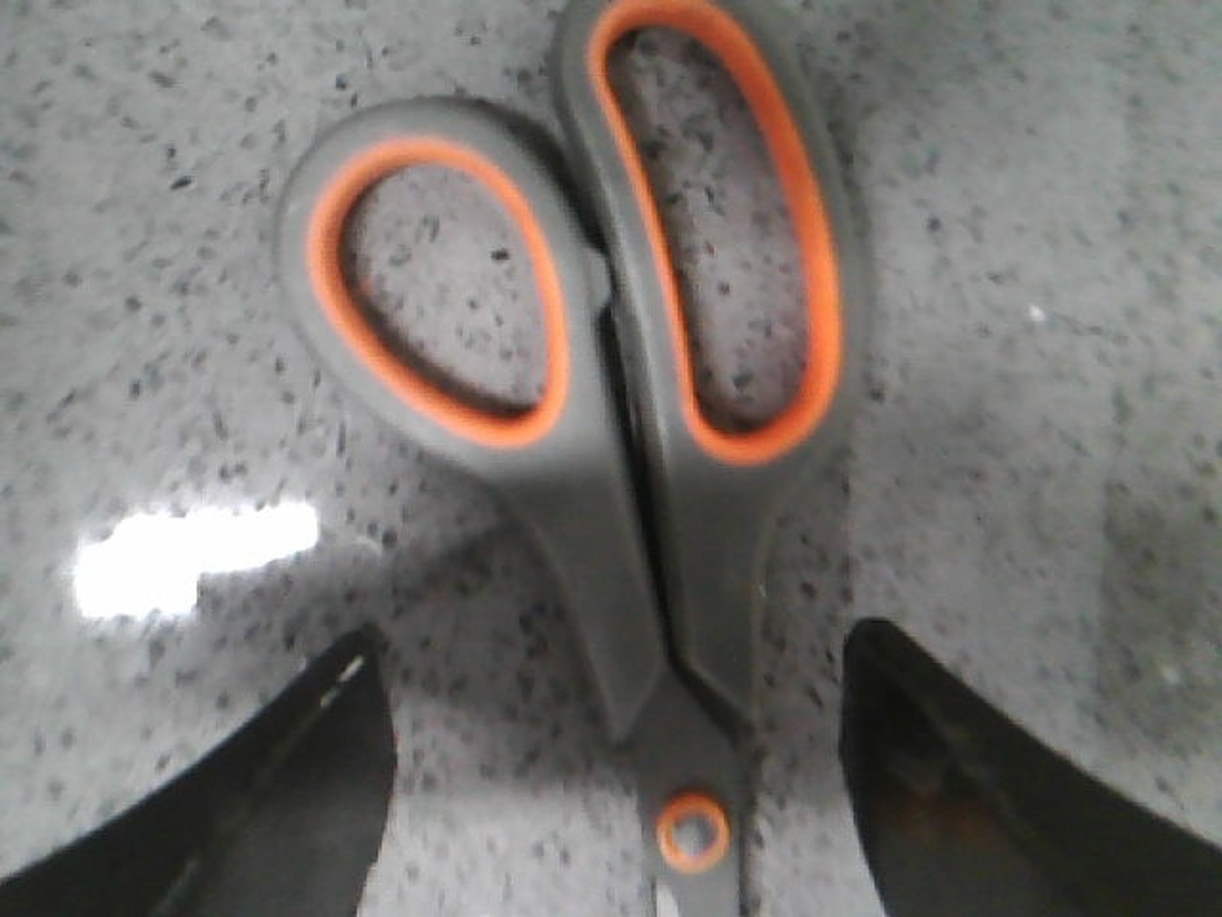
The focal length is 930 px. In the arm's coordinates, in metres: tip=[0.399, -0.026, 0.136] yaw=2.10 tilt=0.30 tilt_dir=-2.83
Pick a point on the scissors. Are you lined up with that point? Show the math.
Scissors: pixel (655, 549)
Going straight down, the gripper lands at: (613, 648)
Error right in the picture ~ 0.007 m
Error up in the picture ~ 0.014 m
Picture right, in the arm's axes = (cos(yaw), sin(yaw)) = (cos(2.10), sin(2.10)) = (-0.505, 0.863)
Picture up, in the arm's axes = (-sin(yaw), cos(yaw)) = (-0.863, -0.505)
Move = error right * picture right + error up * picture up = 0.007 * (-0.505, 0.863) + 0.014 * (-0.863, -0.505) = (-0.016, -0.001) m
New position = tip + move = (0.399, -0.026) + (-0.016, -0.001) = (0.383, -0.027) m
Distance to move = sqrt((-0.016)**2 + (-0.001)**2) = 0.016 m
Lined up (within 0.02 m)? 0.016 < 0.02, so yes
